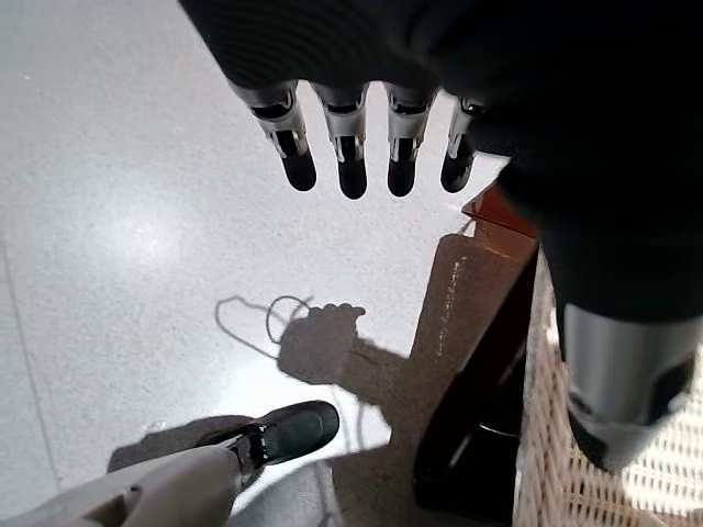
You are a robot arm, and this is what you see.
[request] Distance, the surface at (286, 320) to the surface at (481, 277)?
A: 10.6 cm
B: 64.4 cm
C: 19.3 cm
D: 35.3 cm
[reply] D
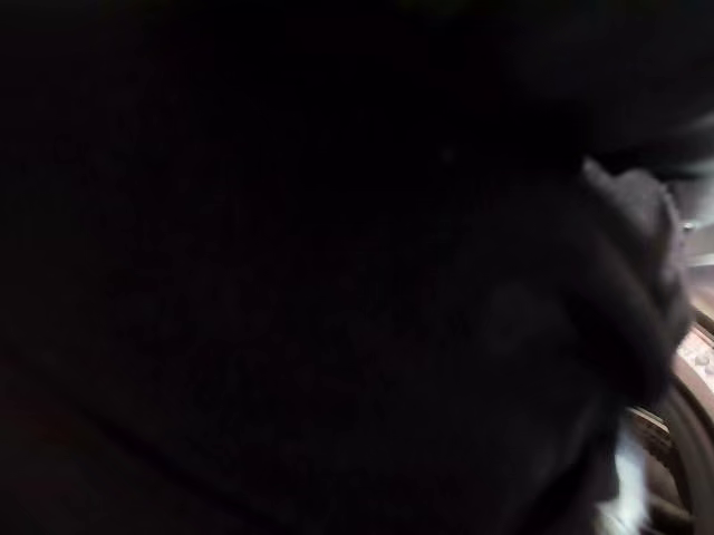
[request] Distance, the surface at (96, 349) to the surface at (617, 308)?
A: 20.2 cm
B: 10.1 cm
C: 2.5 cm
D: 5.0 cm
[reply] B
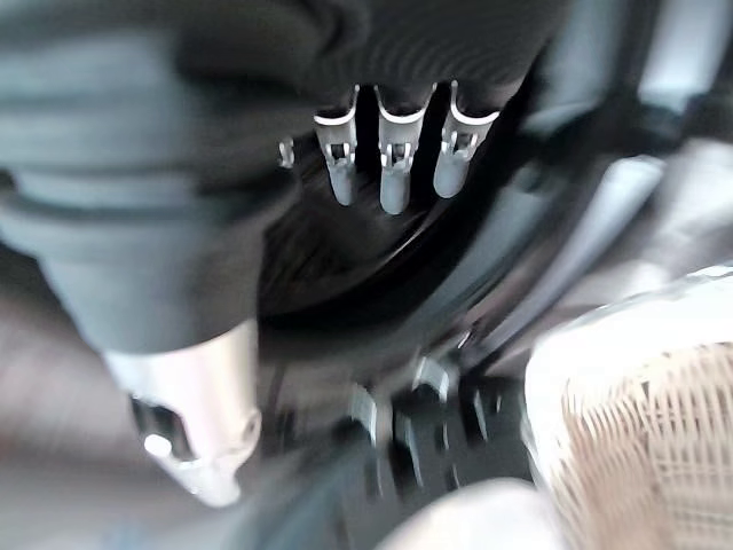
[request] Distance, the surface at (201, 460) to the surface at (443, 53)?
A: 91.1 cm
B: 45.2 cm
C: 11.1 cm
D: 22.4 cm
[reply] C
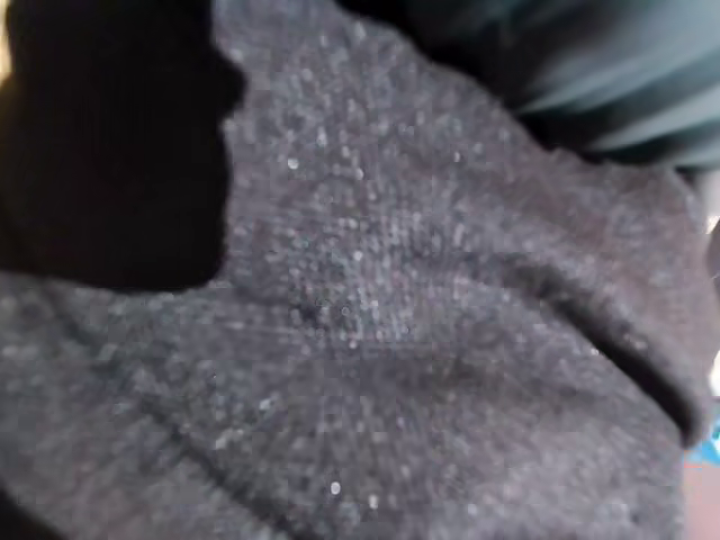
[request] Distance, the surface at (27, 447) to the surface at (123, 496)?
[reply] 1.9 cm
